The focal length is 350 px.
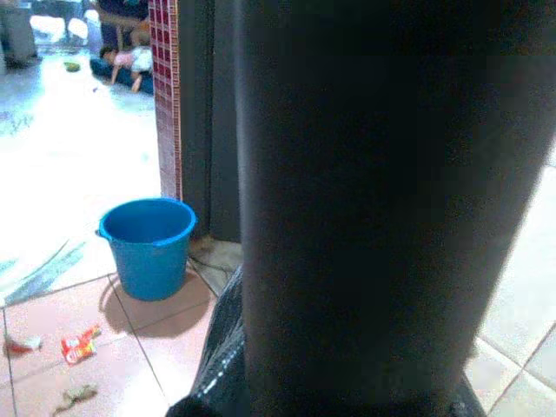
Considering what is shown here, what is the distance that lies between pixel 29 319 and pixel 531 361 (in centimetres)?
111.0

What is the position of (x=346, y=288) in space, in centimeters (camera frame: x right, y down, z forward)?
(1.2, 1.5, 6.4)

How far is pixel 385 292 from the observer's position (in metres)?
0.07

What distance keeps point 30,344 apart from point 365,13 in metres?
1.11

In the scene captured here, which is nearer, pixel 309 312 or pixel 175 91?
pixel 309 312

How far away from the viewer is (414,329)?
6.7 cm

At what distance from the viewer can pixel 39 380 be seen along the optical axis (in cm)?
82.1

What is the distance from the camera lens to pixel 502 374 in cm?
43.1

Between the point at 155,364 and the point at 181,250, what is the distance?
29.4 cm

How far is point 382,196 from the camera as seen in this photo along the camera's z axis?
5.9 cm

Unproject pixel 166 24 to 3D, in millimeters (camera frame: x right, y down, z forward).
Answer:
(-307, -494, 965)

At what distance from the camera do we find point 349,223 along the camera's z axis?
0.06 m

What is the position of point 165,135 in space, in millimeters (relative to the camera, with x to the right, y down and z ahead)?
(-370, -230, 1157)

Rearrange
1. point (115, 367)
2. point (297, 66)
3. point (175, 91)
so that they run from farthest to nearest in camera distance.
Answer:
point (175, 91) → point (115, 367) → point (297, 66)

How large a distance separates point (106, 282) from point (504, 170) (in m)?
1.21

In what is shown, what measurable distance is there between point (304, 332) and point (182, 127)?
108.2cm

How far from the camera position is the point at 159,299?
1.06m

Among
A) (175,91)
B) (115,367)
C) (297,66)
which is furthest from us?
(175,91)

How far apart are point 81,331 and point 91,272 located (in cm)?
23.3

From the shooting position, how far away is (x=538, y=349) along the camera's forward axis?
0.39m

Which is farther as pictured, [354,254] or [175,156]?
[175,156]

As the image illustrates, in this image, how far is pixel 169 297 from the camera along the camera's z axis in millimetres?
1073

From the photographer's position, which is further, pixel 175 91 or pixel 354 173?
pixel 175 91
